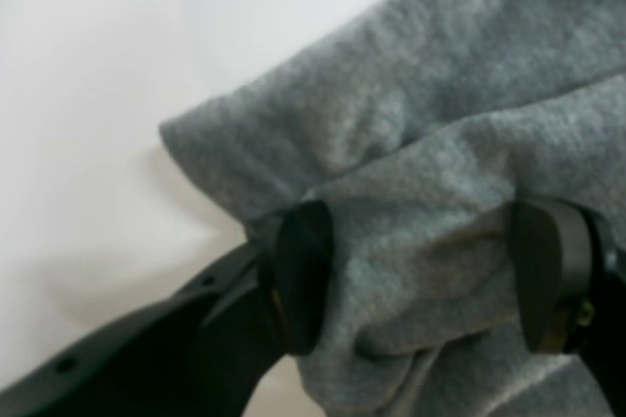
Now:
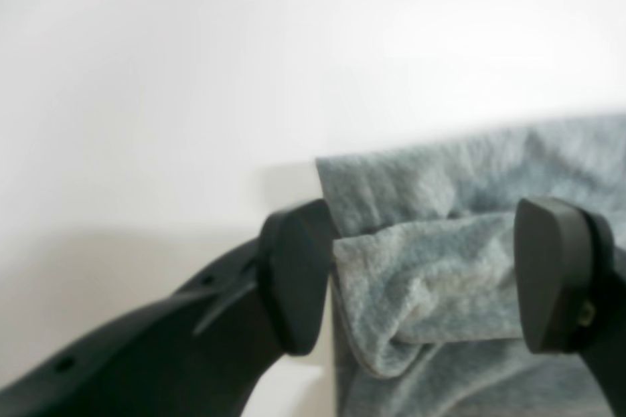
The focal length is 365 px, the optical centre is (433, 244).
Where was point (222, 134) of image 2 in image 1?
[69, 94]
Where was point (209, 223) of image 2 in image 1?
[98, 217]
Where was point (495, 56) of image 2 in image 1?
out of view
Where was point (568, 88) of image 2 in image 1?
out of view
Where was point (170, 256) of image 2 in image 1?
[74, 268]
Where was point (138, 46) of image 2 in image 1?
out of view
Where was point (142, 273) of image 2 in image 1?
[57, 292]
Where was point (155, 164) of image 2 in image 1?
[16, 157]
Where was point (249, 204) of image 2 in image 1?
[132, 181]
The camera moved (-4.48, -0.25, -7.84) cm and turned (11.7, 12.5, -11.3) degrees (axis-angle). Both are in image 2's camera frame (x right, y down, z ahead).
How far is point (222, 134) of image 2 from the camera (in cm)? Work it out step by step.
In image 1: (69, 94)
Lens distortion: too large to triangulate
Estimated depth ≈ 19.8 cm
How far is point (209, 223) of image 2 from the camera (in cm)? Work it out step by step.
In image 1: (98, 217)
Lens distortion: small
Without the rotation = (98, 217) rotated by (-11.7, -12.5, 11.3) degrees = (-72, 203)
Parallax in x = -72 − 209 = -281 px
Pixels from centre = -72 − 433 = -505 px
Depth = (focal length × move right − pixels from centre × move ahead) ÷ parallax = (365 × (-4.48) − (-505) × (-7.84)) ÷ (-281) = (-1635.2 − 3959.2) ÷ (-281) = -5594.4 ÷ (-281) = 19.9 cm
